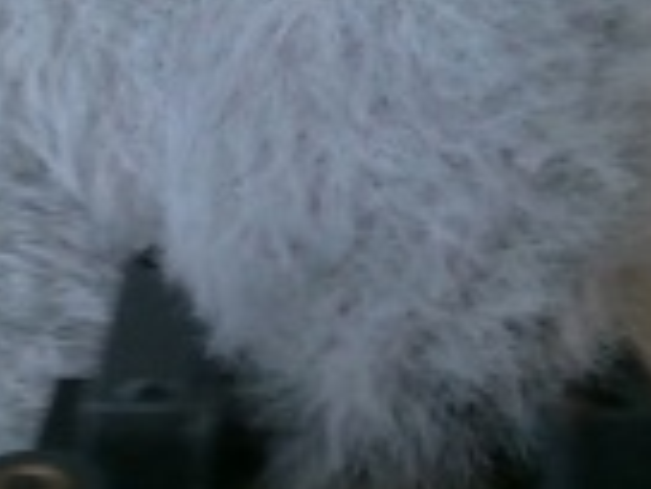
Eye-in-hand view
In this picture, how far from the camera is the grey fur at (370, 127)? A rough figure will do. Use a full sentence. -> The scene depth at the grey fur at (370, 127) is 8 cm.
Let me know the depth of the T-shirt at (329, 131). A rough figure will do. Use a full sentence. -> No T-shirt in view, so I can't say.
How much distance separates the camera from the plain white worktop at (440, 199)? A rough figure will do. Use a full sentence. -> No plain white worktop in view, so I can't say.
